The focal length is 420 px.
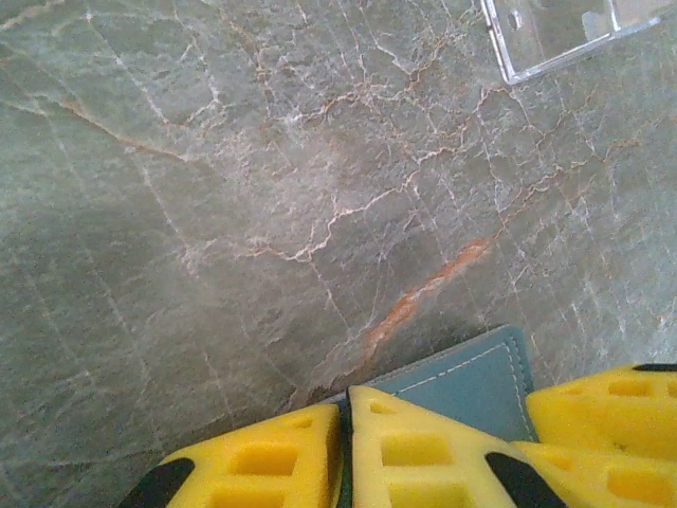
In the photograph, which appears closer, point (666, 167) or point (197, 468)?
point (197, 468)

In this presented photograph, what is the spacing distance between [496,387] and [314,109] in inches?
3.56

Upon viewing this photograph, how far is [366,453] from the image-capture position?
0.065 meters

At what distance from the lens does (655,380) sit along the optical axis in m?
0.116

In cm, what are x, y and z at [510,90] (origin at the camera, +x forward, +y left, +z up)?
(14.0, -6.0, 5.6)

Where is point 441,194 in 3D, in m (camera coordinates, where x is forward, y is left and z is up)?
(0.122, -0.032, 0.018)

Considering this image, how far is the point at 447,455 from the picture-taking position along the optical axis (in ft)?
0.211

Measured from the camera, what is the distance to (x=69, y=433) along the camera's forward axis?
7.4 cm

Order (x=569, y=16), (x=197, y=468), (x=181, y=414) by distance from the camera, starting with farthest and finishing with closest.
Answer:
(x=569, y=16)
(x=181, y=414)
(x=197, y=468)

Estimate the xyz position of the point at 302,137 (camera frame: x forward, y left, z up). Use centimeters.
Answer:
(10.0, 0.8, 2.8)

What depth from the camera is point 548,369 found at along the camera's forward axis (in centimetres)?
14.6

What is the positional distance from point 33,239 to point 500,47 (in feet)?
0.465

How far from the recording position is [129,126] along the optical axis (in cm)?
8.1

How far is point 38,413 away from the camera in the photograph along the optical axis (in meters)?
0.072

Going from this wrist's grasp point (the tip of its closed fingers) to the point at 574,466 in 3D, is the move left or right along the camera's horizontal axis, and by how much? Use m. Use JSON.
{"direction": "right", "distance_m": 0.051}

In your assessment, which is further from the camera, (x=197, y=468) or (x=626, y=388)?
(x=626, y=388)

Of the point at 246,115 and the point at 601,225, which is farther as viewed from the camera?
the point at 601,225

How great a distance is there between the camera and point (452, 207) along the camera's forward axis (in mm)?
124

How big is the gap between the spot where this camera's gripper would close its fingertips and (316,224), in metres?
0.043

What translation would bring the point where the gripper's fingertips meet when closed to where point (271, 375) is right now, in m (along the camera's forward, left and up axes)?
(0.000, 0.015, 0.008)

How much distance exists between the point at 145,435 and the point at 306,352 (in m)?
0.037

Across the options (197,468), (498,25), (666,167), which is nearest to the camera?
(197,468)

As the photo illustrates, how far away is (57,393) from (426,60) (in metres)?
0.121

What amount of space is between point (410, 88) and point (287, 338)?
0.252 feet

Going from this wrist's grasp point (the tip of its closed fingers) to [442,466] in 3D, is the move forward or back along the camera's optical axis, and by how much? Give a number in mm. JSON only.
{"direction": "back", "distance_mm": 31}

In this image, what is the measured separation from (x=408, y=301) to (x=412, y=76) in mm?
63

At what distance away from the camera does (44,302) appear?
0.240 feet
